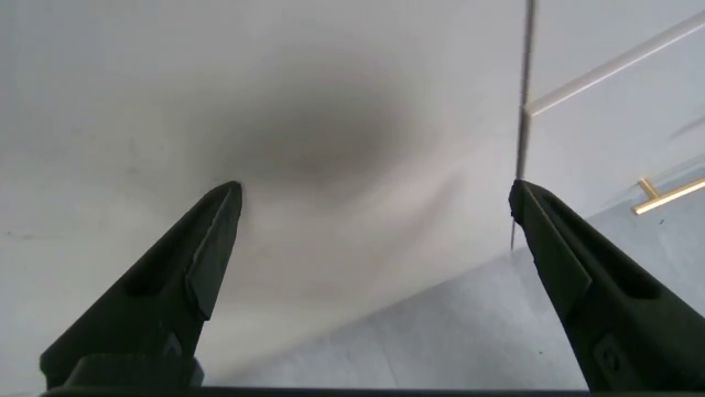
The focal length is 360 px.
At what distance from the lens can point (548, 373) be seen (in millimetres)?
519

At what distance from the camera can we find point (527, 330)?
0.543m
